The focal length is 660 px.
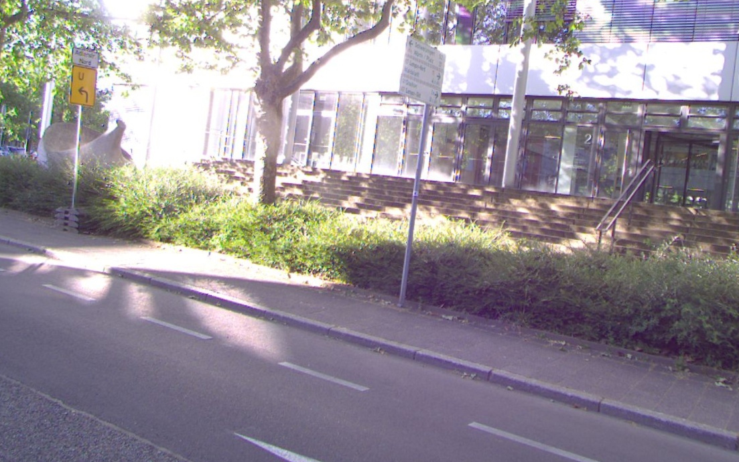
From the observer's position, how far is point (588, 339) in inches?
317

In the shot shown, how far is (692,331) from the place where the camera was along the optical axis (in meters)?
7.21

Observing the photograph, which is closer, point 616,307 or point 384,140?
point 616,307

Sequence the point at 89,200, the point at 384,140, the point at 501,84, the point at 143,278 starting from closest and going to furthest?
the point at 143,278 → the point at 89,200 → the point at 501,84 → the point at 384,140

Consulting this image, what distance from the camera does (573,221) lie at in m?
15.6

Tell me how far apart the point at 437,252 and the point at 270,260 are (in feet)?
9.49

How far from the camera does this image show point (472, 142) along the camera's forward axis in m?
32.5

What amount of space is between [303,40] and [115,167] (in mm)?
6597

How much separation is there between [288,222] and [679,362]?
665 cm

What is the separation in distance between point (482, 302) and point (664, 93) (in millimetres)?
13836

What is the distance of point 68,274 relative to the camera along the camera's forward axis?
9459mm

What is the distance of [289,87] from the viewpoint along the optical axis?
11.9 m

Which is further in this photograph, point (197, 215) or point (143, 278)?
point (197, 215)

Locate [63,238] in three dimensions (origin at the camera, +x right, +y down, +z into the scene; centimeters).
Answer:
(-565, 12, 1260)

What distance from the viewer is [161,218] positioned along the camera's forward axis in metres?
12.7

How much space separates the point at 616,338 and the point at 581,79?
14821 mm

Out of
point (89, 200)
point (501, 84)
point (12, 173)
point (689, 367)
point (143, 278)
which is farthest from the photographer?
point (501, 84)

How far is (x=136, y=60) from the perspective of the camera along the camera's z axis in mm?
20692

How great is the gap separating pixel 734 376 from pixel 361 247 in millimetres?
5408

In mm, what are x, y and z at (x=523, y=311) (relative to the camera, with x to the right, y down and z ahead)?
(2047, 1024, 8706)

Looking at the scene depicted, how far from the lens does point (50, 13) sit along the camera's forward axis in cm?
1829

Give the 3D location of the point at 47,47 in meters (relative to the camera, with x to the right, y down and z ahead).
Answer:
(-8.89, -4.91, 18.62)

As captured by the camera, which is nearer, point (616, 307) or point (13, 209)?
point (616, 307)
